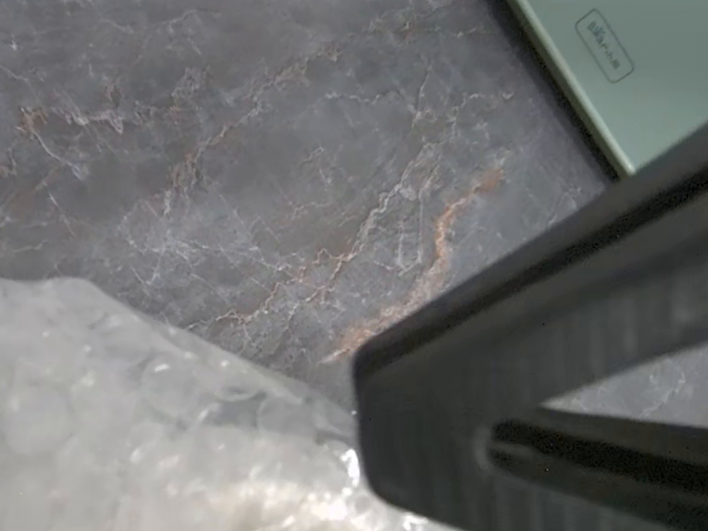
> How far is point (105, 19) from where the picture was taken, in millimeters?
Close to 226 millimeters.
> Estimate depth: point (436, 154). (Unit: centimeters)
It's roughly 33.8 centimeters from the lens.
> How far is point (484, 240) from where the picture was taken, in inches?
Depth: 13.5 inches.
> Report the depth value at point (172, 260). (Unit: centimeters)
Depth: 21.1 centimeters.
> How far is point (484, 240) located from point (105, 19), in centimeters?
20.8 centimeters or so.
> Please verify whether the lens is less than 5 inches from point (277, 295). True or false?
false
